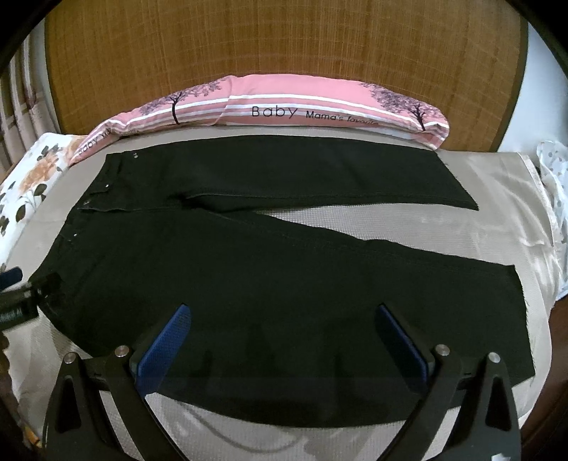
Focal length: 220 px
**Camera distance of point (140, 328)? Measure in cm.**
16.5 centimetres

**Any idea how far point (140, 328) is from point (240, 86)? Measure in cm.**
47.4 centimetres

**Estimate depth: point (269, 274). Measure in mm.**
207 millimetres

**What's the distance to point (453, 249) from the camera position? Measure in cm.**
23.4 centimetres

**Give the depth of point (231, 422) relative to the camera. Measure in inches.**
5.0 inches

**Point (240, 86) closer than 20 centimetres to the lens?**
no

